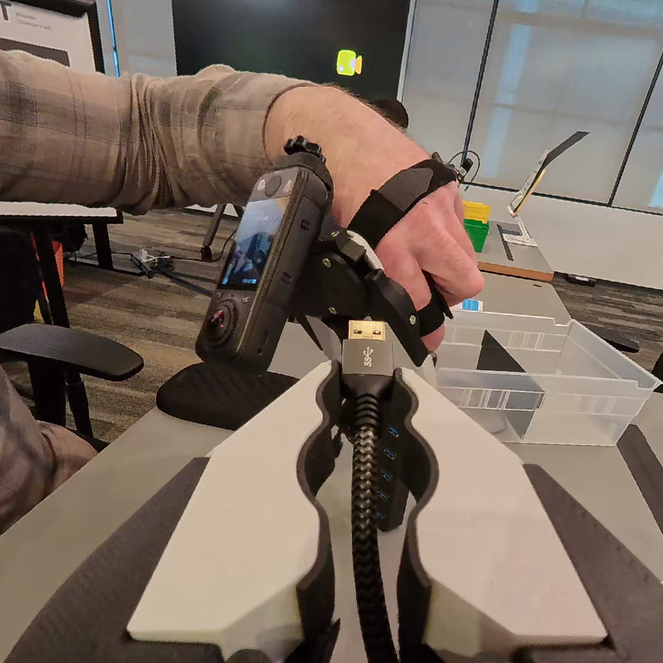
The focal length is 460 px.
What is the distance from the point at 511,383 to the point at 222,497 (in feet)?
1.57

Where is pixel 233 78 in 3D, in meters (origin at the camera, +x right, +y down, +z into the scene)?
(-0.070, -0.182, 0.402)

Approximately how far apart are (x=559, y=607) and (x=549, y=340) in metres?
0.72

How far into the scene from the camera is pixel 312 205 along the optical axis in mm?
263

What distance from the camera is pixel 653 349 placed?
3.28m

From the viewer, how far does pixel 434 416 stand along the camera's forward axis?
105mm

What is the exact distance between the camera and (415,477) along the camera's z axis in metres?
0.10

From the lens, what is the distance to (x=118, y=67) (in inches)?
211.07

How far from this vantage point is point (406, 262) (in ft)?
0.96

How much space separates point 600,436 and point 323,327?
1.411 ft

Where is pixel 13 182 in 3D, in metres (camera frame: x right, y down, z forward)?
(-0.272, -0.119, 0.461)

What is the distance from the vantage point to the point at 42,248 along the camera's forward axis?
0.92 metres

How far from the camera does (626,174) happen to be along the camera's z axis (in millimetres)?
4677

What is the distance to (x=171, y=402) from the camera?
545 millimetres

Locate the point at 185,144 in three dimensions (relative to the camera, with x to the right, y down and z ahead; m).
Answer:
(-0.114, -0.143, 0.425)
